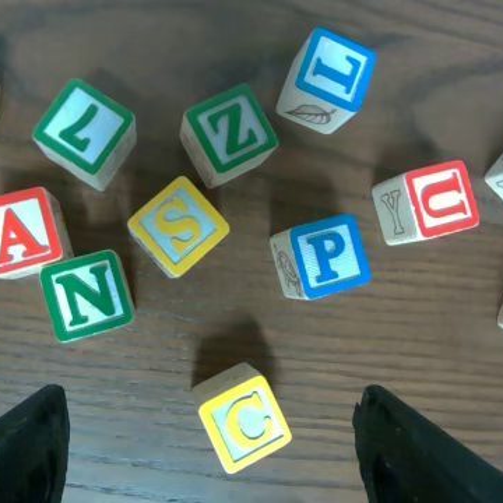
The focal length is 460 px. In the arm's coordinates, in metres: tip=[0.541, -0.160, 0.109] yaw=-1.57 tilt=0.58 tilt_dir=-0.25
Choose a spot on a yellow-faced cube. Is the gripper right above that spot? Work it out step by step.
Yellow-faced cube: at (241, 414)
Spot straight below the gripper: (166, 351)
Gap right in the picture ≈ 0.028 m
Gap up in the picture ≈ -0.021 m
Picture right, in the arm's axes = (cos(yaw), sin(yaw)) = (cos(-1.57), sin(-1.57)) = (0.001, -1.000)
Picture up, in the arm's axes = (-sin(yaw), cos(yaw)) = (1.000, 0.001)
Move = gap right × picture right + gap up × picture up = 0.028 × (0.001, -1.000) + (-0.021) × (1.000, 0.001) = (-0.021, -0.028) m
Goal = tip + move = (0.541, -0.160) + (-0.021, -0.028) = (0.520, -0.188) m
Length of the move = √((-0.021)² + (-0.028)²) = 0.035 m
Lined up (within 0.02 m)? 0.035 ≥ 0.02, so no
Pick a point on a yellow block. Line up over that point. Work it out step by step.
Yellow block: at (179, 225)
Spot straight below the gripper: (166, 351)
Gap right in the picture ≈ 0.002 m
Gap up in the picture ≈ 0.053 m
Picture right, in the arm's axes = (cos(yaw), sin(yaw)) = (cos(-1.57), sin(-1.57)) = (0.001, -1.000)
Picture up, in the arm's axes = (-sin(yaw), cos(yaw)) = (1.000, 0.001)
Move = gap right × picture right + gap up × picture up = 0.002 × (0.001, -1.000) + 0.053 × (1.000, 0.001) = (0.053, -0.002) m
Goal = tip + move = (0.541, -0.160) + (0.053, -0.002) = (0.594, -0.162) m
Length of the move = √(0.053² + (-0.002)²) = 0.053 m
Lined up before moving (within 0.02 m)? 0.053 ≥ 0.02, so no
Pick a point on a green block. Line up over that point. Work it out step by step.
Green block: at (83, 281)
Spot straight below the gripper: (166, 351)
Gap right in the picture ≈ -0.034 m
Gap up in the picture ≈ 0.030 m
Picture right, in the arm's axes = (cos(yaw), sin(yaw)) = (cos(-1.57), sin(-1.57)) = (0.001, -1.000)
Picture up, in the arm's axes = (-sin(yaw), cos(yaw)) = (1.000, 0.001)
Move = gap right × picture right + gap up × picture up = -0.034 × (0.001, -1.000) + 0.030 × (1.000, 0.001) = (0.030, 0.034) m
Goal = tip + move = (0.541, -0.160) + (0.030, 0.034) = (0.571, -0.126) m
Length of the move = √(0.030² + 0.034²) = 0.045 m
Lined up before moving (within 0.02 m)? 0.045 ≥ 0.02, so no
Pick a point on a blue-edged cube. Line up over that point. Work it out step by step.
Blue-edged cube: at (319, 249)
Spot straight below the gripper: (166, 351)
Gap right in the picture ≈ 0.060 m
Gap up in the picture ≈ 0.045 m
Picture right, in the arm's axes = (cos(yaw), sin(yaw)) = (cos(-1.57), sin(-1.57)) = (0.001, -1.000)
Picture up, in the arm's axes = (-sin(yaw), cos(yaw)) = (1.000, 0.001)
Move = gap right × picture right + gap up × picture up = 0.060 × (0.001, -1.000) + 0.045 × (1.000, 0.001) = (0.045, -0.060) m
Goal = tip + move = (0.541, -0.160) + (0.045, -0.060) = (0.586, -0.220) m
Length of the move = √(0.045² + (-0.060)²) = 0.075 m
Lined up before moving (within 0.02 m)? 0.075 ≥ 0.02, so no
